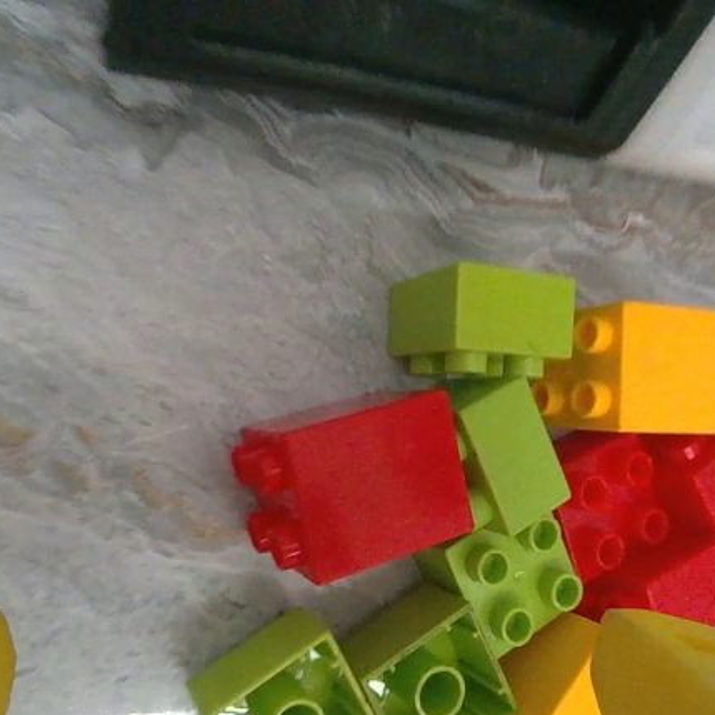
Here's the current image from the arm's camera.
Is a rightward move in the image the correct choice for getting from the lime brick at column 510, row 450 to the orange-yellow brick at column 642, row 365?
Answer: Yes
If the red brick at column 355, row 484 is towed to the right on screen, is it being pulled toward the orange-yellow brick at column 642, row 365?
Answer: Yes
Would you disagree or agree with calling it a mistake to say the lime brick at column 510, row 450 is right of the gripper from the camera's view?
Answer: Disagree
